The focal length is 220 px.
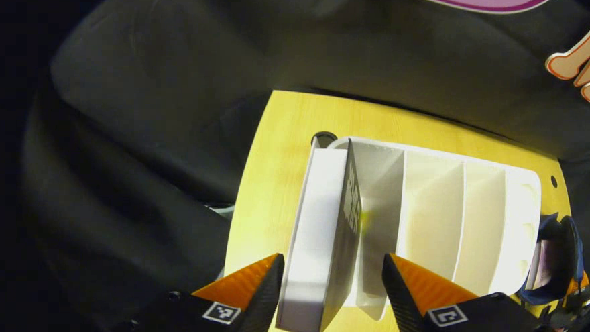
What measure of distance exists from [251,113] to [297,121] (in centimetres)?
10.6

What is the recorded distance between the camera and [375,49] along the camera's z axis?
262 millimetres

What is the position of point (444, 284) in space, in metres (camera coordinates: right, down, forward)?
(0.073, 0.071, 0.075)

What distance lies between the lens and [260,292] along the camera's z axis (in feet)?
0.306

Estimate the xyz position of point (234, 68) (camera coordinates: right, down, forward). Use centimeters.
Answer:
(-11.3, -18.8, 33.0)

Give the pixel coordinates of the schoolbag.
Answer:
[555, 256]

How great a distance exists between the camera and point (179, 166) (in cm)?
48.6

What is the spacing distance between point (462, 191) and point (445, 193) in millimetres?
36

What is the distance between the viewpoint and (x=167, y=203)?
20.19 inches

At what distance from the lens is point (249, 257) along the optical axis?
330 mm

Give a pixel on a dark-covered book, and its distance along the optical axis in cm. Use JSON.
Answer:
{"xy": [324, 235], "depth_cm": 12.9}

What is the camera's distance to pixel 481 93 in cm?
26.4

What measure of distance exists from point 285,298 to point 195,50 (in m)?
0.356

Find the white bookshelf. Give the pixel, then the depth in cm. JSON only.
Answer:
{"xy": [438, 222], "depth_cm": 23.3}

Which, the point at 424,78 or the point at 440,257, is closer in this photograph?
the point at 440,257

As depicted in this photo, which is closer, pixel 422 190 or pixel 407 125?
pixel 422 190

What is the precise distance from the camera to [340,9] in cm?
20.4

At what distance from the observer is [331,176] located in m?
0.149

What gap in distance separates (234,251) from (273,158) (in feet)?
0.667

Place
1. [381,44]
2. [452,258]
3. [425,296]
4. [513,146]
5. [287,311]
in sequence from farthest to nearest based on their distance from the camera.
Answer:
[513,146], [381,44], [452,258], [287,311], [425,296]
